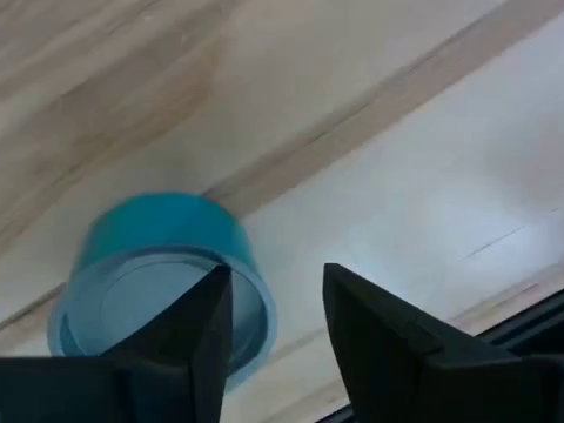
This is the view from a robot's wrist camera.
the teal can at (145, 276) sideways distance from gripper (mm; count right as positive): -42
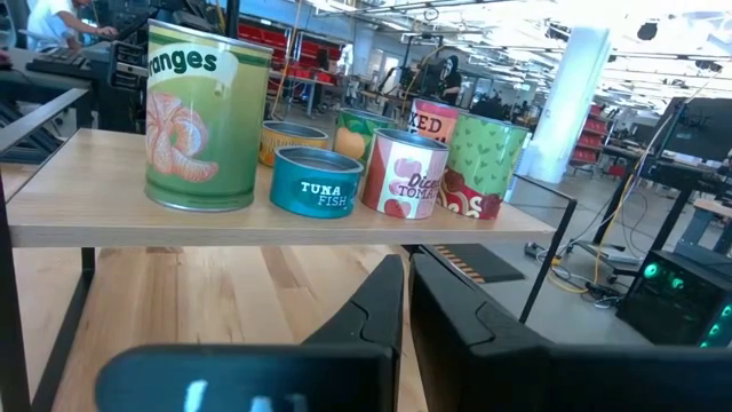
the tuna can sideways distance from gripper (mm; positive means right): -48
